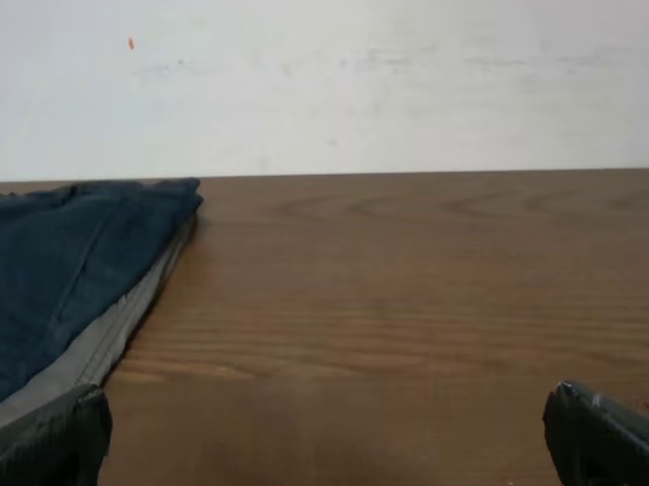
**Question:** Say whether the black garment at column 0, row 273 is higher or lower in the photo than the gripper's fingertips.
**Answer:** The black garment at column 0, row 273 is higher in the photo.

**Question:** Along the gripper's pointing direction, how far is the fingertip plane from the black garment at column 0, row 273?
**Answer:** 222 mm along the approach axis.

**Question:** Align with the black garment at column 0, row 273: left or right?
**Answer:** Left, judging by the image.

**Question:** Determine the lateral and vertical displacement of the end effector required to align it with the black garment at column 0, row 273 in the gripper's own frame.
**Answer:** It's 241 mm to the left and 96 mm down.

